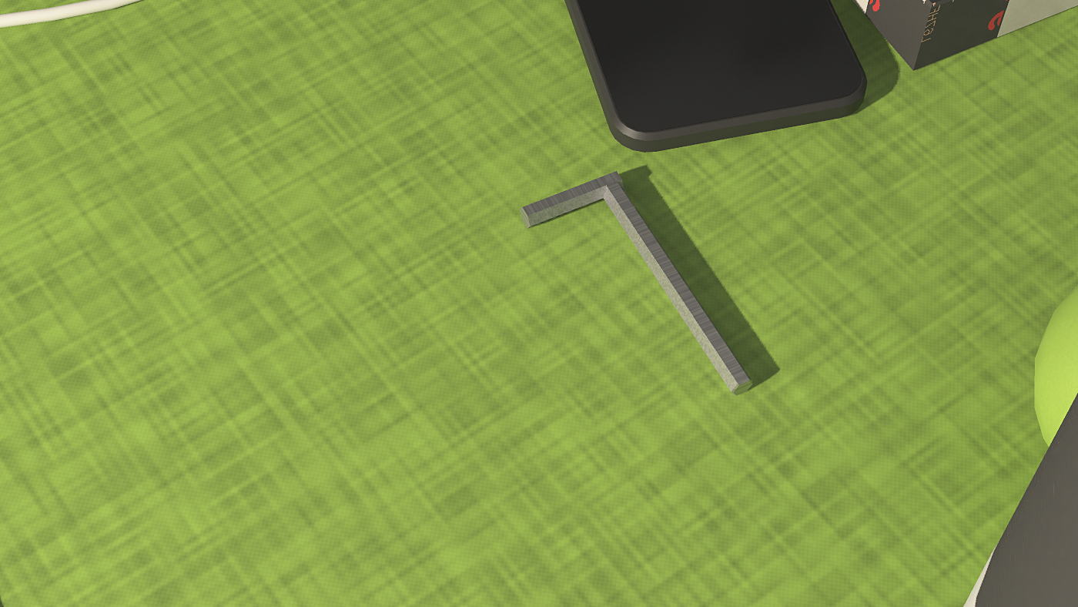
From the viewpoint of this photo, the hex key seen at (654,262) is 43.1 cm away.
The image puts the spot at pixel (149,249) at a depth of 43.8 cm.
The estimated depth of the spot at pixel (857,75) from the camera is 46.6 cm.
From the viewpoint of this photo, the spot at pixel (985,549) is 38.9 cm away.
